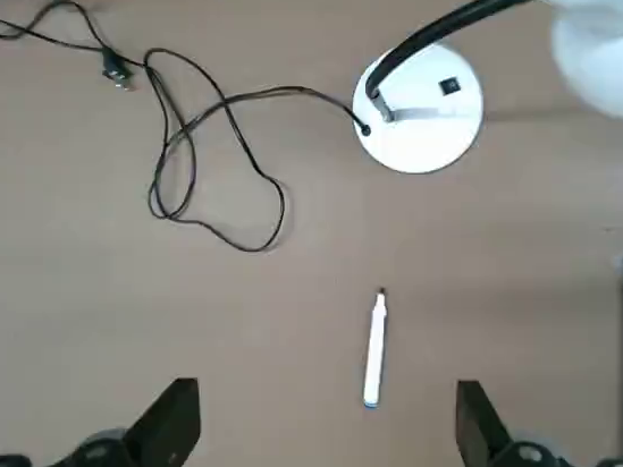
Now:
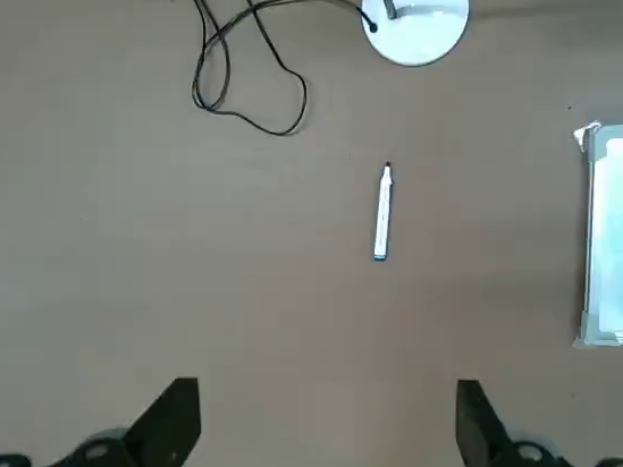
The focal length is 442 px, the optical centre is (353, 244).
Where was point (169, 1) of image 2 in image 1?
[127, 92]
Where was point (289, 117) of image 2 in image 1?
[265, 230]
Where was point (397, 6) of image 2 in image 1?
[394, 108]
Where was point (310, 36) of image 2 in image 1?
[291, 136]
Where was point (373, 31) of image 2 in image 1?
[366, 134]
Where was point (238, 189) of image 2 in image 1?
[201, 313]
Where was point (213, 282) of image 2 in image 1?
hidden
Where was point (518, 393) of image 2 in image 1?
out of view
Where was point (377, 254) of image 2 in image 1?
[367, 401]
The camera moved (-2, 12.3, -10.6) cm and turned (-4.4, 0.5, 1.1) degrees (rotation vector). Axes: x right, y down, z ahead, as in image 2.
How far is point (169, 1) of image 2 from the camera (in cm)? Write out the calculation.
In image 1: (127, 92)
Lens distortion: small
With the camera's turn undone = (127, 92) rotated by (4.4, -0.5, -1.1) degrees = (112, 57)
Shift in x = 112 − 169 = -57 px
Pixels from centre = 112 − 353 = -241 px
Depth = (focal length × move right − pixels from centre × move ahead) / shift = (442 × (-2) − (-241) × (-10.6)) / (-57) = (-884 − 2554.6) / (-57) = -3438.6 / (-57) = 60.3 cm
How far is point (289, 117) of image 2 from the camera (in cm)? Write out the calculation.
In image 1: (265, 230)
Lens distortion: small
With the camera's turn undone = (265, 230) rotated by (4.4, -0.5, -1.1) degrees = (260, 198)
Shift in y = 198 − 117 = 81 px
Pixels from centre = 198 − 244 = -46 px
Depth = (focal length × move down − pixels from centre × move ahead) / shift = (442 × 12.3 − (-46) × (-10.6)) / 81 = (5436.6 − 487.6) / 81 = 4949 / 81 = 61.1 cm
